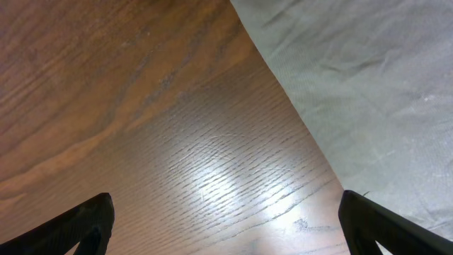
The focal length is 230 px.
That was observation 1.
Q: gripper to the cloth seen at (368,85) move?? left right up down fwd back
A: Right 126 millimetres / up 21 millimetres / forward 127 millimetres
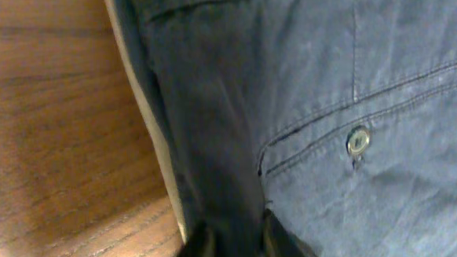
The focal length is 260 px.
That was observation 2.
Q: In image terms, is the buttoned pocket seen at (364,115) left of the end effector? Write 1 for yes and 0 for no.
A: 0
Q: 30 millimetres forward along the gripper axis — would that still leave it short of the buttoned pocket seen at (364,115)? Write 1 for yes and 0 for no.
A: 1
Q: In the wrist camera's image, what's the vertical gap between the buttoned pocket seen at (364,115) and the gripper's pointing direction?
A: Up 25 millimetres
